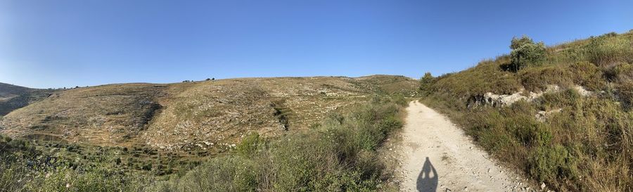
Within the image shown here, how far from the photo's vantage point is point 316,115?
5706 centimetres

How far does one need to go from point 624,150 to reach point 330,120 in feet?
43.9

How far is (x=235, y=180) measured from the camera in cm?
562

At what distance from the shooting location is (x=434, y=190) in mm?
6758

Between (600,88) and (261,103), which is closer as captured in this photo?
(600,88)

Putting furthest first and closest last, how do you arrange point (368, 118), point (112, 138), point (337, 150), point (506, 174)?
point (112, 138), point (368, 118), point (337, 150), point (506, 174)

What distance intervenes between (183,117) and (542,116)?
63.5 metres

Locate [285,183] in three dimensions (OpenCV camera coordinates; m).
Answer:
(-0.60, 1.72, 5.29)

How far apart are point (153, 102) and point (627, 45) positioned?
302ft

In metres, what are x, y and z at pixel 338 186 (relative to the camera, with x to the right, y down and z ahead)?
(0.47, 1.91, 5.66)

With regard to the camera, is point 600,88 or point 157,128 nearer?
point 600,88

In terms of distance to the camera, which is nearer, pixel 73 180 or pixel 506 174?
pixel 73 180

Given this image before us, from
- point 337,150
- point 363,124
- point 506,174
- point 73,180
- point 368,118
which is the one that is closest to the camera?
point 73,180

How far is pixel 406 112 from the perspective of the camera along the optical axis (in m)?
20.5

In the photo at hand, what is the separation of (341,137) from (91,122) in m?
72.0

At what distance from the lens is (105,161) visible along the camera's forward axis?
542 centimetres

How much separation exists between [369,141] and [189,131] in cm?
5025

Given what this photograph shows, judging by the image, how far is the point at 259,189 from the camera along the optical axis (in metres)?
5.32

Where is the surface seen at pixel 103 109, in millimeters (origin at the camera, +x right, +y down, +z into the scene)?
(-54449, 3409, 68438)

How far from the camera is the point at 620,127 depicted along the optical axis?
570cm

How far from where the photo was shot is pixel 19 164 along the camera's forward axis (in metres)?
5.05

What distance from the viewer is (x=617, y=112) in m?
6.33

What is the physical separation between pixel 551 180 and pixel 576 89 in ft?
19.4
